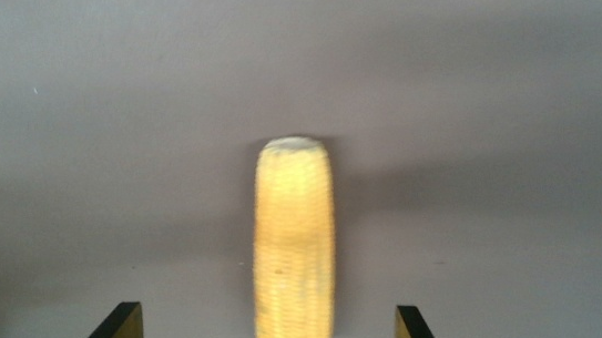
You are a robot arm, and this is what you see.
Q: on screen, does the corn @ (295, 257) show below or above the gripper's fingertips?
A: Above.
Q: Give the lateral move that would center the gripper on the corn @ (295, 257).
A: Right: 0.3 inches.
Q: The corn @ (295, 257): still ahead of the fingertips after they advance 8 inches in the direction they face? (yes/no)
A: No.
